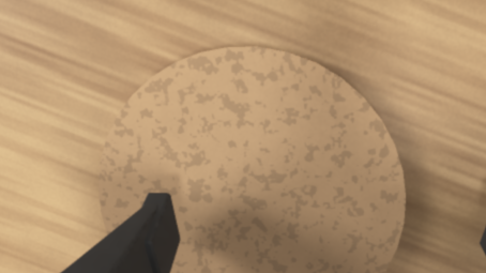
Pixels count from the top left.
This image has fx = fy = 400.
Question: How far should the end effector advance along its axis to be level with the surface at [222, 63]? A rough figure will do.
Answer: 0.02 m

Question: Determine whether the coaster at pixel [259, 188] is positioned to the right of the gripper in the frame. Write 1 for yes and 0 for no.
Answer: 0

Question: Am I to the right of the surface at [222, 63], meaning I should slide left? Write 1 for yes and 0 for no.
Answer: 1

